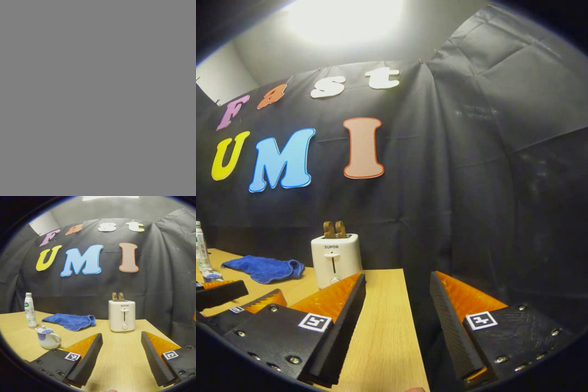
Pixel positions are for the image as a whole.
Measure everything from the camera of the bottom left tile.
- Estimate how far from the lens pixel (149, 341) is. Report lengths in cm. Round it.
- 9cm or so.
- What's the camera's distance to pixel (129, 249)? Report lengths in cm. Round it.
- 63cm.
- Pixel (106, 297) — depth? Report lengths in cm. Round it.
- Somewhere near 64cm.
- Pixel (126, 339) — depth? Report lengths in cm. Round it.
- It's roughly 30cm from the lens.
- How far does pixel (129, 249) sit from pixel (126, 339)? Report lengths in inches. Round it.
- It comes to 30in.
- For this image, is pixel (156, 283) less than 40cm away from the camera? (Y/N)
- N
